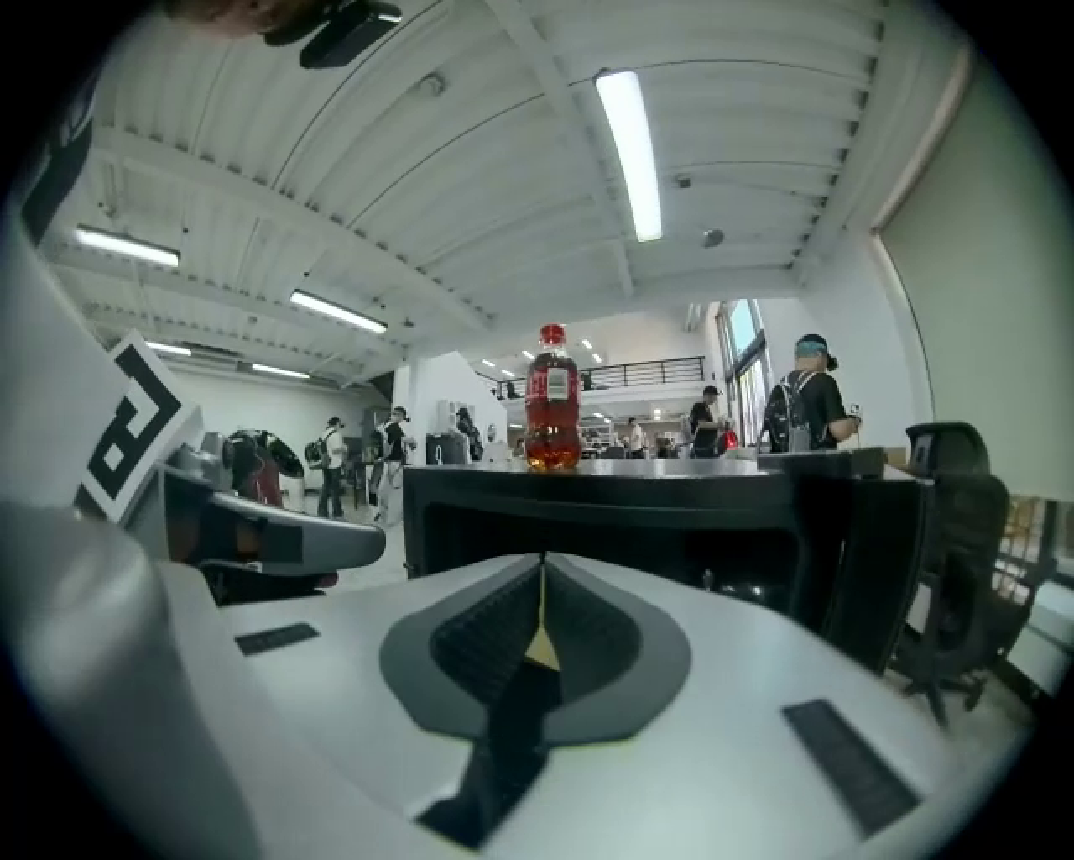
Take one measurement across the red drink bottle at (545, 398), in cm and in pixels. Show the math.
Actual span ≈ 5.4 cm
Edges: (526, 398), (578, 398)
Span in the image = 578 - 526 = 52 px
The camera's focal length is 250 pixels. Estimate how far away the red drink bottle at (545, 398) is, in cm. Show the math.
Distance = focal length * actual span / span in the image = 250 * 5.4 / 52 = 26.0 cm
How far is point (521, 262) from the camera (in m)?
2.107
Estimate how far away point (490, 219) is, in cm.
159.5
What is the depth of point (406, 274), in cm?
203.9
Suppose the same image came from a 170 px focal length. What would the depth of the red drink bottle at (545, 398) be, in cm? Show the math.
Distance = focal length * actual span / span in the image = 170 * 5.4 / 52 = 17.7 cm
